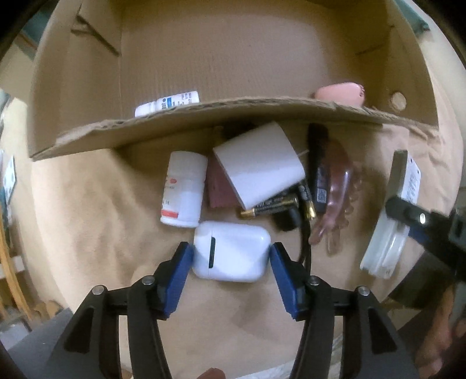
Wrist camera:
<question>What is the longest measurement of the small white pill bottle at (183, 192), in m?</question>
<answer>0.052 meters</answer>
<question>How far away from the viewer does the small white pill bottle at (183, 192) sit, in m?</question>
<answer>0.117 meters</answer>
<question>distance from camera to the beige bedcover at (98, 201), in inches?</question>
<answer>5.0 inches</answer>
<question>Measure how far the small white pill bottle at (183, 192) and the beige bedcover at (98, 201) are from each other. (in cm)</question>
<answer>8.8 centimeters</answer>
